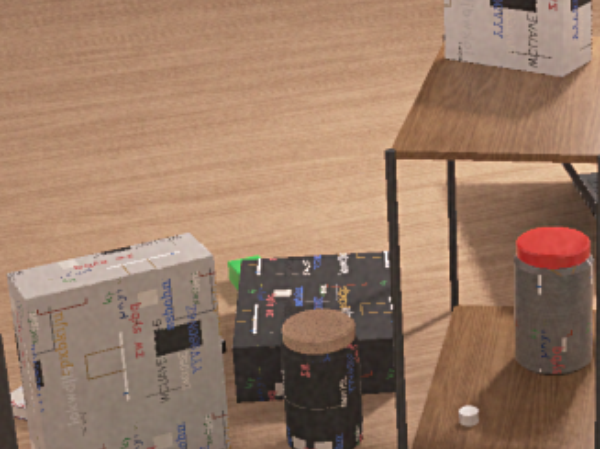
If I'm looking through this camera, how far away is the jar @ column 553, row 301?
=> 1.47 metres.
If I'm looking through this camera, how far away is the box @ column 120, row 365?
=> 1.36 metres.
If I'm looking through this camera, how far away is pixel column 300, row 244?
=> 1.87 metres.
